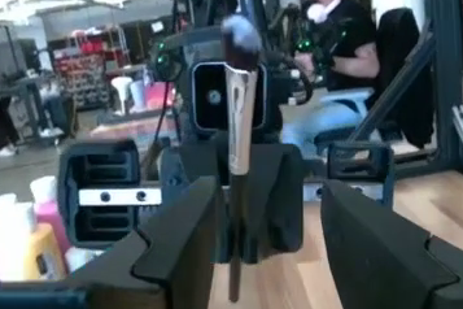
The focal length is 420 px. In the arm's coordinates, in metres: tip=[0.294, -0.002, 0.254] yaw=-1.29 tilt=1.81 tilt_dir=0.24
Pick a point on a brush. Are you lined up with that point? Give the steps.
Brush: at (240, 37)
Going straight down, the gripper lands at: (272, 205)
Offset right in the picture ≈ -0.001 m
Offset up in the picture ≈ 0.000 m
Picture right, in the arm's axes = (cos(yaw), sin(yaw)) = (cos(-1.29), sin(-1.29)) = (0.277, -0.961)
Picture up, in the arm's axes = (-sin(yaw), cos(yaw)) = (0.961, 0.277)
Move = offset right × picture right + offset up × picture up = -0.001 × (0.277, -0.961) + 0.000 × (0.961, 0.277) = (0.000, 0.001) m
Goal = tip + move = (0.294, -0.002) + (0.000, 0.001) = (0.294, -0.001) m
Distance to move = √(0.000² + 0.001²) = 0.001 m
Lined up (within 0.02 m)? 0.001 < 0.02, so yes
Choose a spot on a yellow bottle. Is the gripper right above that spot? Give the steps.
Yellow bottle: at (21, 243)
Going straight down, the gripper lands at: (272, 205)
Offset right in the picture ≈ -0.226 m
Offset up in the picture ≈ 0.269 m (as if seen from straight overhead; perspective puts the point's pixel below the landing spot)
Picture right, in the arm's axes = (cos(yaw), sin(yaw)) = (cos(-1.29), sin(-1.29)) = (0.277, -0.961)
Picture up, in the arm's axes = (-sin(yaw), cos(yaw)) = (0.961, 0.277)
Move = offset right × picture right + offset up × picture up = -0.226 × (0.277, -0.961) + 0.269 × (0.961, 0.277) = (0.196, 0.292) m
Goal = tip + move = (0.294, -0.002) + (0.196, 0.292) = (0.490, 0.290) m
Distance to move = √(0.196² + 0.292²) = 0.352 m
Lined up (within 0.02 m)? 0.352 ≥ 0.02, so no
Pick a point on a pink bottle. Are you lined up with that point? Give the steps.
Pink bottle: at (44, 186)
Going straight down, the gripper lands at: (272, 205)
Offset right in the picture ≈ -0.234 m
Offset up in the picture ≈ 0.352 m
Picture right, in the arm's axes = (cos(yaw), sin(yaw)) = (cos(-1.29), sin(-1.29)) = (0.277, -0.961)
Picture up, in the arm's axes = (-sin(yaw), cos(yaw)) = (0.961, 0.277)
Move = offset right × picture right + offset up × picture up = -0.234 × (0.277, -0.961) + 0.352 × (0.961, 0.277) = (0.273, 0.322) m
Goal = tip + move = (0.294, -0.002) + (0.273, 0.322) = (0.567, 0.320) m
Distance to move = √(0.273² + 0.322²) = 0.422 m
Lined up (within 0.02 m)? 0.422 ≥ 0.02, so no
